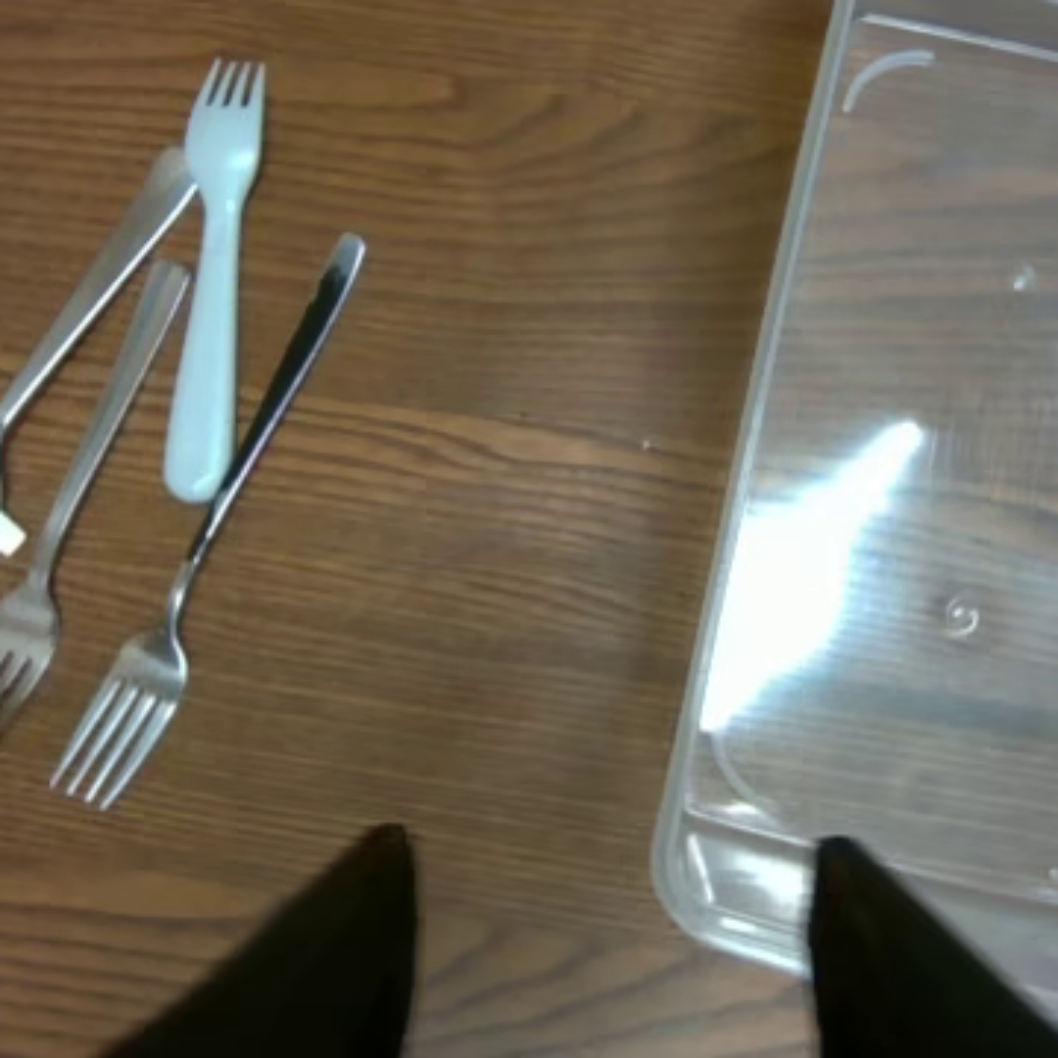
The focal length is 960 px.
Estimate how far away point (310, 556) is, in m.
0.31
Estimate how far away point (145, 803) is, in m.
0.30
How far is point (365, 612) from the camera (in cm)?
31.2
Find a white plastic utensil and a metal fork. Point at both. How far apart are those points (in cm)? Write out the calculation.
White plastic utensil: pixel (224, 116), depth: about 32.6 cm
Metal fork: pixel (16, 645), depth: about 30.8 cm
Gap in the image plane: about 19.0 cm
Depth gap = 32.6 - 30.8 = 1.8 cm
Straight-line distance = sqrt(gap in the image plane^2 + depth gap^2) = sqrt(19.0^2 + 1.8^2) = 19.1 cm
